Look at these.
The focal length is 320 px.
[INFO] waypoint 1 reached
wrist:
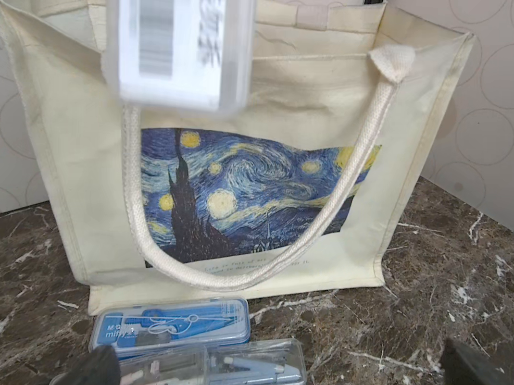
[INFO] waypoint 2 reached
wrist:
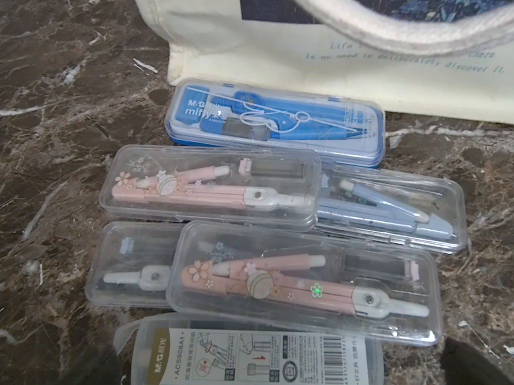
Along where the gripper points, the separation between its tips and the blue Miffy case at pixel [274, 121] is 6.5 in.
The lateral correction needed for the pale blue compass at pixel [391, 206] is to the right.
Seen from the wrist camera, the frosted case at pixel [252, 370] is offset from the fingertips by 0.6 in to the left.
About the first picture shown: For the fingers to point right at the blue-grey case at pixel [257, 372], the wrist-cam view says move down.
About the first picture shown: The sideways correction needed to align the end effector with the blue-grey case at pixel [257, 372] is 0.9 in to the left.
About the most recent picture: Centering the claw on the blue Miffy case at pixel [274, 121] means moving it 0.2 in to the left and 0.7 in up.
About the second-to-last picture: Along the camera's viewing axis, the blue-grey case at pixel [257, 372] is 12.5 in out.
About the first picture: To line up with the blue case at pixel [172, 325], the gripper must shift left.
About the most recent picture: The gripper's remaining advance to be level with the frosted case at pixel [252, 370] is 1.6 in.
